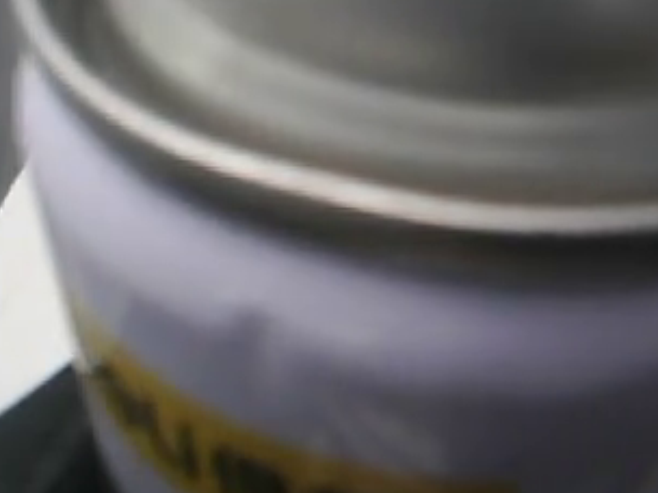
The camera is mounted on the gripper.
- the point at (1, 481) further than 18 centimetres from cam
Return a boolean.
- false
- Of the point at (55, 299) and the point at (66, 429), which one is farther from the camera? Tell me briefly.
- the point at (55, 299)
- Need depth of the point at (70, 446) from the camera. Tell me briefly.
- 8.7 centimetres or so.
